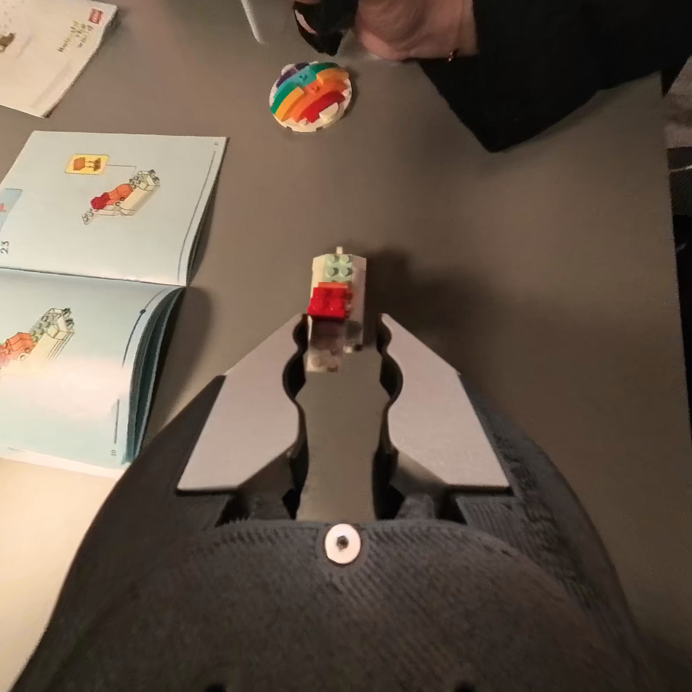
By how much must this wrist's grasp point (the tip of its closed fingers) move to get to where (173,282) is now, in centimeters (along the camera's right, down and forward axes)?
(-11.8, -2.9, 4.6)

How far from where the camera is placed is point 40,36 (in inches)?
10.59

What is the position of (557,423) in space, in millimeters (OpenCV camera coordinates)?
(116, 43, 159)

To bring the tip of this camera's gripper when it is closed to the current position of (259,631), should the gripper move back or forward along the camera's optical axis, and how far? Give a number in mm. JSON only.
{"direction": "back", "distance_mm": 111}

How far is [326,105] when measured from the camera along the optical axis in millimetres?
215

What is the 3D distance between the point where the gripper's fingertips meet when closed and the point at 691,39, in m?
0.297

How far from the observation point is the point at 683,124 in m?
1.077

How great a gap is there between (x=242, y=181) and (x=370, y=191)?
0.095 meters

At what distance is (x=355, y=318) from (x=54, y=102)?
0.334 m

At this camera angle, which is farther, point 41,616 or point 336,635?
point 41,616

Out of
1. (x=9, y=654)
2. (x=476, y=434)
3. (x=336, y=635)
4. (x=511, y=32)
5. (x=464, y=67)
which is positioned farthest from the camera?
(x=464, y=67)

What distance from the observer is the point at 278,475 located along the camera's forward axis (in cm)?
6.9

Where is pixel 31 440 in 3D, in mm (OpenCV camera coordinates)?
(-187, 56, 173)

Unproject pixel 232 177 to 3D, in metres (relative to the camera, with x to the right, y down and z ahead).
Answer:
(-0.085, -0.126, 0.217)

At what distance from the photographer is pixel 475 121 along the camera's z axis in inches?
8.06

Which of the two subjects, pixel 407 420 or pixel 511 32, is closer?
pixel 407 420

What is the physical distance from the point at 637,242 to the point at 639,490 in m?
0.144

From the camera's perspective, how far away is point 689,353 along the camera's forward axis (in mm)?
171

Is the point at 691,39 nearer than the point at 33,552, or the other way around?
the point at 33,552

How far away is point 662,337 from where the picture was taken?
0.540ft

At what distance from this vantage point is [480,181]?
0.651 ft

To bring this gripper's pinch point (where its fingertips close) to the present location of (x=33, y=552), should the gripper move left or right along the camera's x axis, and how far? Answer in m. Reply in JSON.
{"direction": "left", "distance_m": 0.179}

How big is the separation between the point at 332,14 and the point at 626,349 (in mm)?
237

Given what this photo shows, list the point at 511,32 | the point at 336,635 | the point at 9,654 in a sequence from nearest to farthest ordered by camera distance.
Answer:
the point at 336,635
the point at 9,654
the point at 511,32

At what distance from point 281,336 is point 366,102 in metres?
0.216

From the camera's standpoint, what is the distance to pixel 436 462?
6.8cm

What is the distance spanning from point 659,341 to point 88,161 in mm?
413
